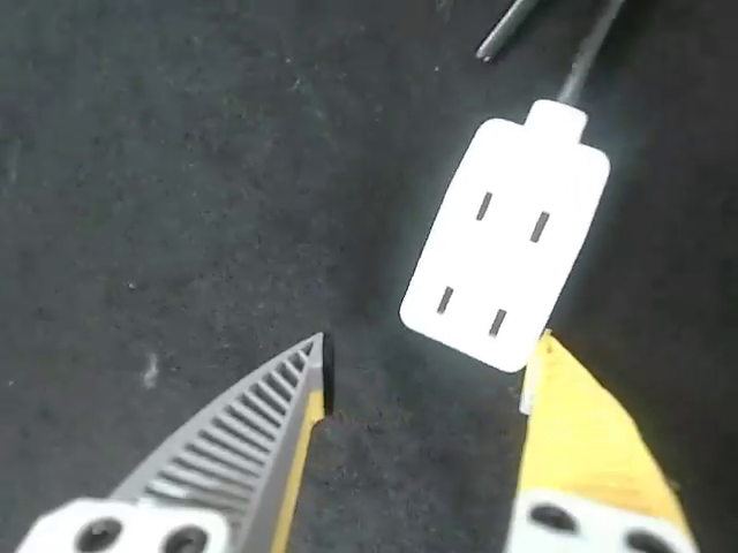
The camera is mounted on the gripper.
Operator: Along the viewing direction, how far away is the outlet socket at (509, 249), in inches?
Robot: about 4 inches
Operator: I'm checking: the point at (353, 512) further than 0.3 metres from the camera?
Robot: no
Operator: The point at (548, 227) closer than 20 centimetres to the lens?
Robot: yes
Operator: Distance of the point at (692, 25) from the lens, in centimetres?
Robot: about 12 centimetres
